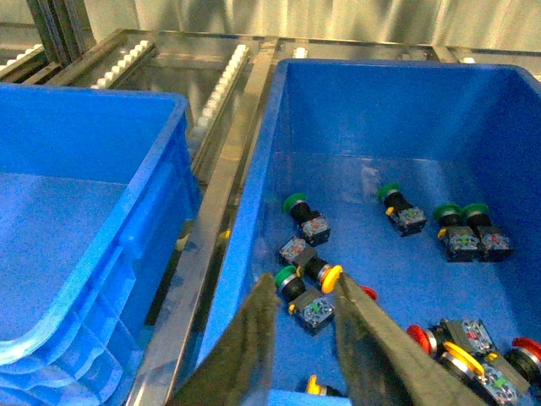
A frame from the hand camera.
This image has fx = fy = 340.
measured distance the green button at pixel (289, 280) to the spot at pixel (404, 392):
328 millimeters
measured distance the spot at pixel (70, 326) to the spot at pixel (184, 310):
122 millimeters
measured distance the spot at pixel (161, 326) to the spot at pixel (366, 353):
298 millimeters
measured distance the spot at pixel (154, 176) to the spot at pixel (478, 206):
425 millimeters
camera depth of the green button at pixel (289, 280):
386 millimeters
